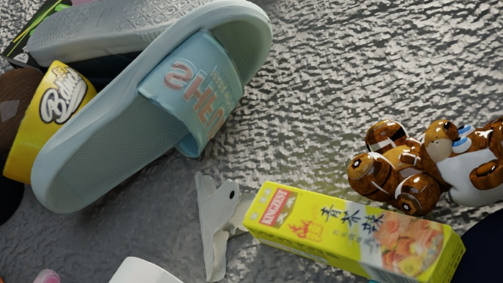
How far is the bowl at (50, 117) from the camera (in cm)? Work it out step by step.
Edges: (78, 71), (3, 173)
Physical size ≈ 11.8 cm
Size in pixels = √((78 - 3)² + (173 - 71)²) = 127 px
Focal length ≈ 690 px
Distance from the camera = focal length · physical size / size in pixels = 690 · 11.8 / 127 = 64.1 cm
